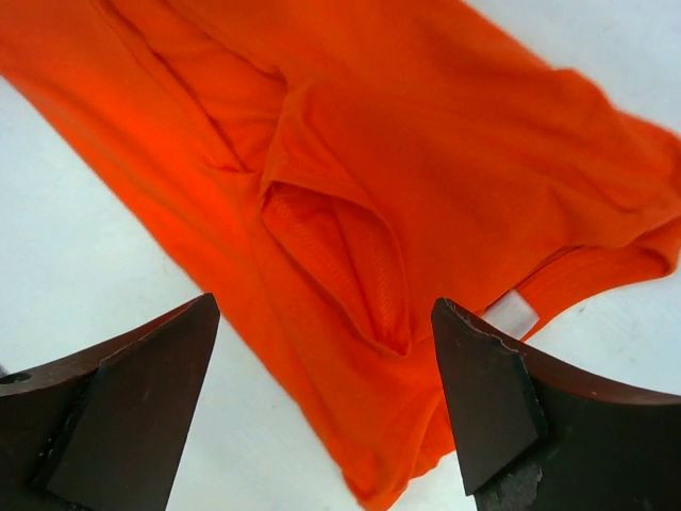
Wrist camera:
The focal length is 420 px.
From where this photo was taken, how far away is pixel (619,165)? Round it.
about 22 cm
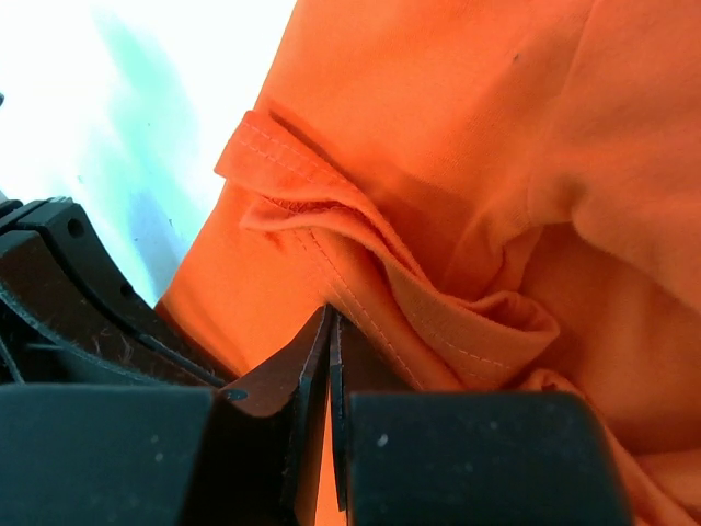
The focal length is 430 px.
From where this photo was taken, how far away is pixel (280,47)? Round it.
about 13 cm
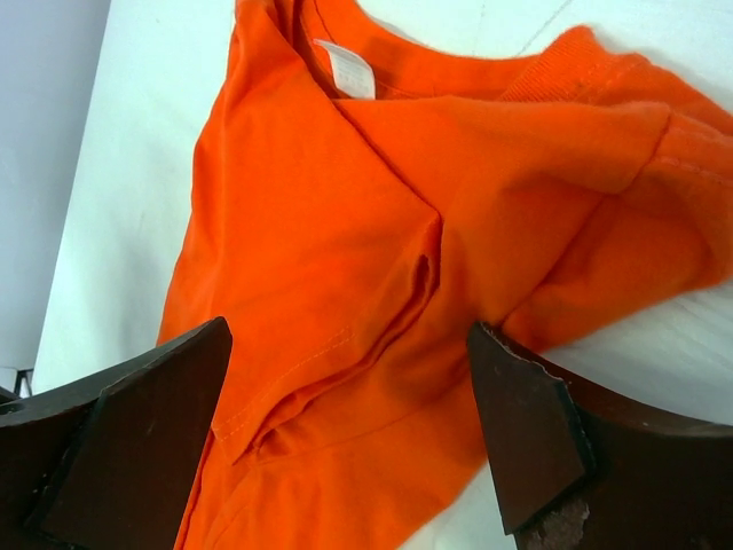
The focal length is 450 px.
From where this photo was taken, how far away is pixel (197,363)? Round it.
about 12 cm
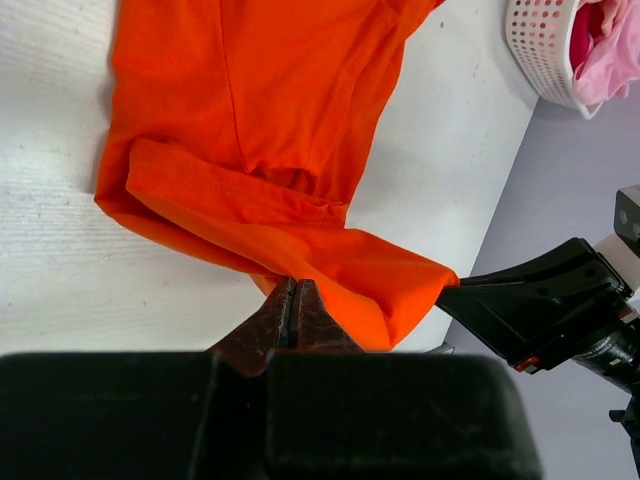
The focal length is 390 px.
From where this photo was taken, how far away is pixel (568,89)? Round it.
about 53 cm
